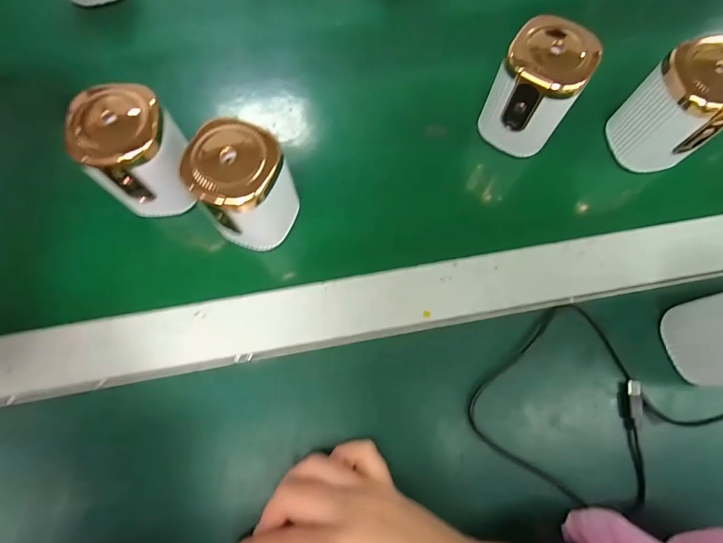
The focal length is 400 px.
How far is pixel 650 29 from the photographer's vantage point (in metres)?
0.404

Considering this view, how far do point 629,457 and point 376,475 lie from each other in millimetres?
160

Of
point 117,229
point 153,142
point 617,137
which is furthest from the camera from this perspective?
point 117,229

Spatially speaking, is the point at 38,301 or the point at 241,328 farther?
the point at 38,301

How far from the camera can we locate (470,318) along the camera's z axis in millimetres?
273

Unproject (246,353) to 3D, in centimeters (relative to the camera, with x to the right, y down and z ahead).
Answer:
(-7.7, 5.5, 26.9)

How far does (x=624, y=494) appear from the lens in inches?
9.55

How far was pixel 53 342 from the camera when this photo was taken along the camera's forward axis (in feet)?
0.886

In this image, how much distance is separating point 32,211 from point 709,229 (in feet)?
1.835

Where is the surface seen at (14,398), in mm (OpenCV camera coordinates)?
(-227, 83, 262)

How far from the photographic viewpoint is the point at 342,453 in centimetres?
23.9

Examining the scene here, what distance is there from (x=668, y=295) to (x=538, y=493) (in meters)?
0.156

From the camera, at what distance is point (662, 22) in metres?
0.396

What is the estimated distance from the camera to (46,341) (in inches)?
10.63

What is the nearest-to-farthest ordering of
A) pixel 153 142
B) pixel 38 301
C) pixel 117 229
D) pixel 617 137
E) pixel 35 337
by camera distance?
pixel 153 142, pixel 35 337, pixel 617 137, pixel 38 301, pixel 117 229

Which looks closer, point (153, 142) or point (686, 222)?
point (153, 142)

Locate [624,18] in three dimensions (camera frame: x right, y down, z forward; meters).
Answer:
(0.269, -0.258, 0.414)

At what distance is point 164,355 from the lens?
0.269 meters

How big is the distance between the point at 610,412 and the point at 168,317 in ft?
0.986

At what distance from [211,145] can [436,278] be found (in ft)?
0.544

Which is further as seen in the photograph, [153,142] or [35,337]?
[35,337]

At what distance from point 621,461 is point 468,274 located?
0.495 feet

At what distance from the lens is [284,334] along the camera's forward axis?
0.881 ft
